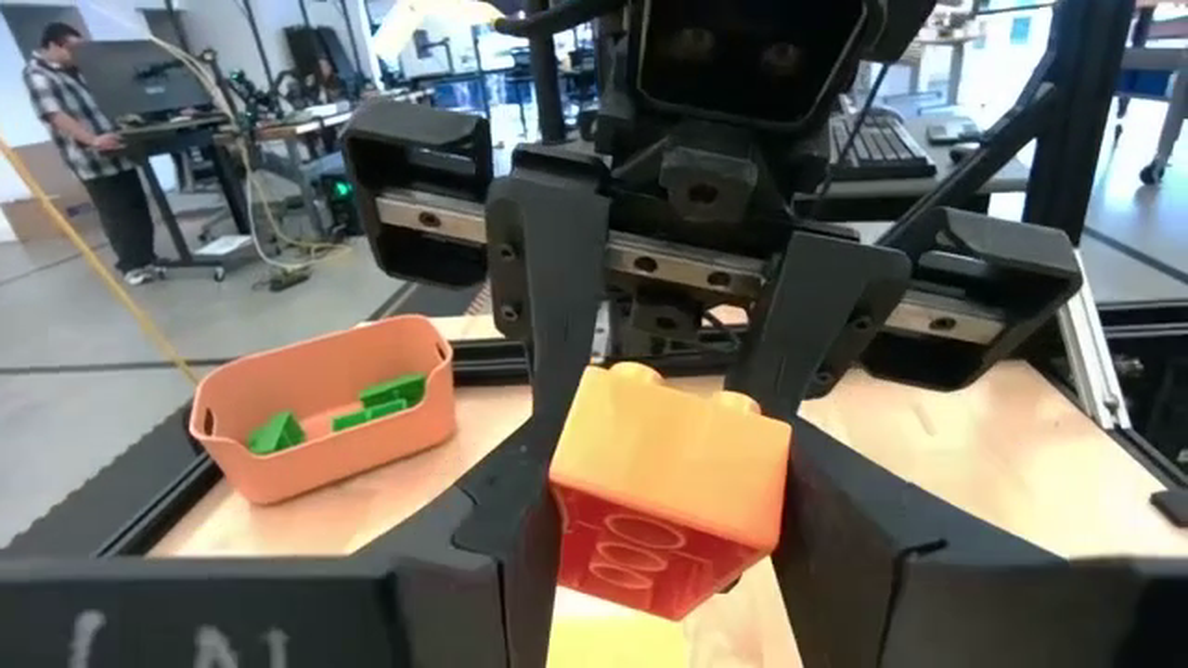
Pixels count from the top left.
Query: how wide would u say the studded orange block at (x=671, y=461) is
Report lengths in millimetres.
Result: about 32 millimetres
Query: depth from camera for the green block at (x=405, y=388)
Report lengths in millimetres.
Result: about 564 millimetres
